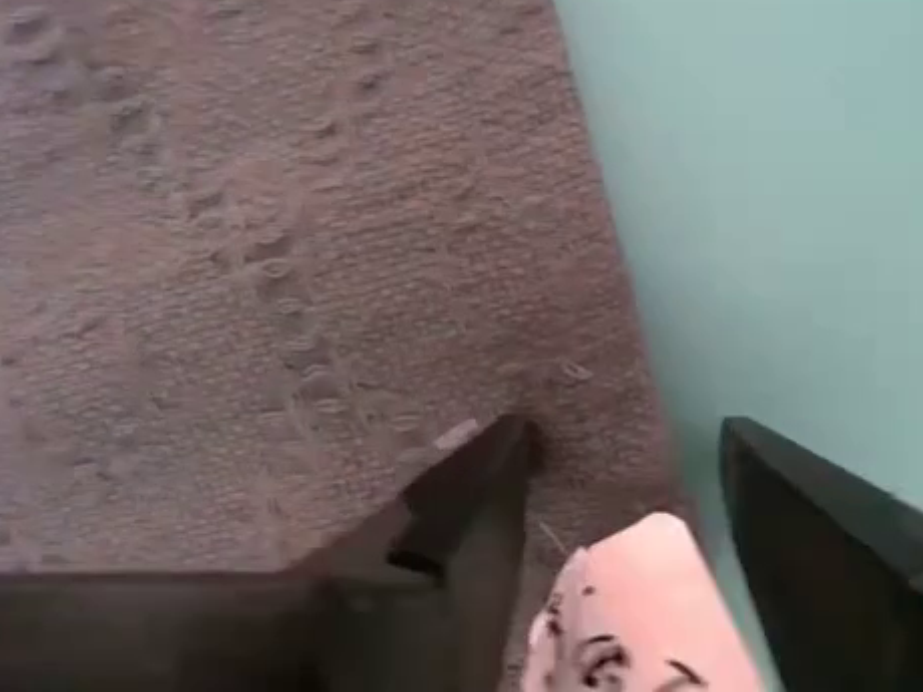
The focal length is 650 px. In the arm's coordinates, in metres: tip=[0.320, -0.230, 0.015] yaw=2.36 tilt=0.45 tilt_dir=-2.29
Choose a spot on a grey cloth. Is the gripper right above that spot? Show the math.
Grey cloth: at (267, 267)
Spot straight below the gripper: (616, 440)
Error right in the image ≈ -0.066 m
Error up in the image ≈ 0.032 m
Image right, in the arm's axes = (cos(yaw), sin(yaw)) = (cos(2.36), sin(2.36)) = (-0.710, 0.704)
Image up, in the arm's axes = (-sin(yaw), cos(yaw)) = (-0.704, -0.710)
Move = error right · image right + error up · image up = -0.066 · (-0.710, 0.704) + 0.032 · (-0.704, -0.710) = (0.024, -0.069) m
New position = tip + move = (0.320, -0.230) + (0.024, -0.069) = (0.344, -0.299) m
Length of the move = √(0.024² + (-0.069)²) = 0.073 m
Lined up (within 0.02 m)? 0.073 ≥ 0.02, so no
